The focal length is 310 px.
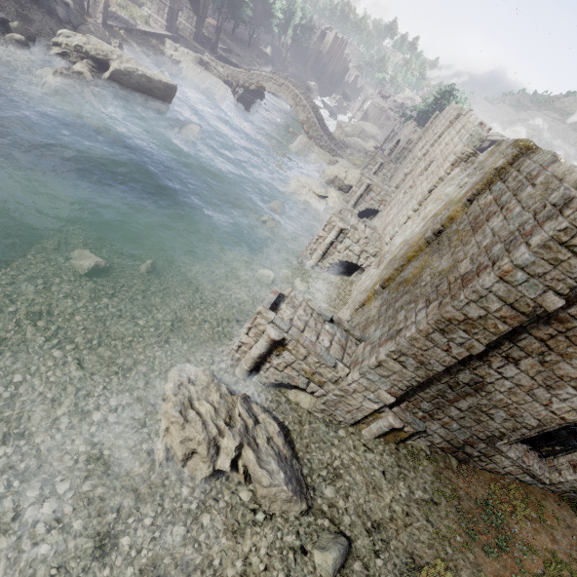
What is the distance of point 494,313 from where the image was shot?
6.67 metres

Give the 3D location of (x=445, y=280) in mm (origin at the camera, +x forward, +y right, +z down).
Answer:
(7813, 3979, -210)

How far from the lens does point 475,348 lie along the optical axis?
7214mm

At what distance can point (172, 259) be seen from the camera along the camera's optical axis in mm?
14504

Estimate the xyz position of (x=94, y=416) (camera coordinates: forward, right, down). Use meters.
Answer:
(8.20, -5.07, 3.35)

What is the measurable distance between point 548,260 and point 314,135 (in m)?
37.1

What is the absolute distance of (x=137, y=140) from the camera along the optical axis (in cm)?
2120

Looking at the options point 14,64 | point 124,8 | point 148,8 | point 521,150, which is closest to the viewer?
point 521,150

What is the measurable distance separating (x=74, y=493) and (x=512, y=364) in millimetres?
10473

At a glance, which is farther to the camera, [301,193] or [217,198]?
[301,193]

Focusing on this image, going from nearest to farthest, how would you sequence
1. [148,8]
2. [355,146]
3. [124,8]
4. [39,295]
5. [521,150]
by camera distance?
[521,150], [39,295], [124,8], [148,8], [355,146]

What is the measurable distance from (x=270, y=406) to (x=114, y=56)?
24170mm

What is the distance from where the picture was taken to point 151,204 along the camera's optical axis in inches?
678

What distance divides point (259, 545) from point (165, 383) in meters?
4.99

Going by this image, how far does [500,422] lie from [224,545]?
770cm

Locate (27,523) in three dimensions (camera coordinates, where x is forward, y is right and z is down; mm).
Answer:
(6283, -5200, 4699)

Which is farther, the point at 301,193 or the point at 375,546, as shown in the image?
the point at 301,193

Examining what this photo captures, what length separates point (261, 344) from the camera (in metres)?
9.57

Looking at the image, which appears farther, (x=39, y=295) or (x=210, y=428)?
(x=39, y=295)

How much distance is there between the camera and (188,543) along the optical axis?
6.85 metres

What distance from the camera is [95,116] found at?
19783 millimetres

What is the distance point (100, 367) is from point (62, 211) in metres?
8.30

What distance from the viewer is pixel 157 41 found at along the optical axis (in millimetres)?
32208
